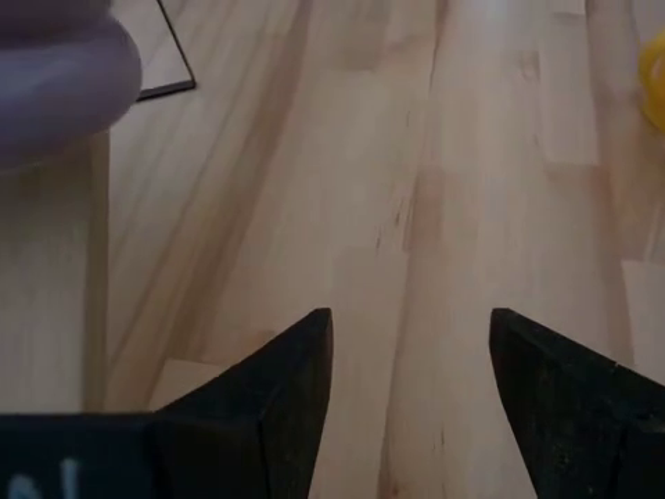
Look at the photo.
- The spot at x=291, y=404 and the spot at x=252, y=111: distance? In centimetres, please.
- About 33.9 cm apart.
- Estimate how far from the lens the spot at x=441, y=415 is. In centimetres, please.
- 24.0 cm or so.
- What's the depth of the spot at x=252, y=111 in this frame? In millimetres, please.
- About 376 mm from the camera.
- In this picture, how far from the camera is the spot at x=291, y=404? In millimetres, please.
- That's 71 mm.
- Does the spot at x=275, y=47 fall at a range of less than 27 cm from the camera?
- No
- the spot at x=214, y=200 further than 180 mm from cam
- Yes
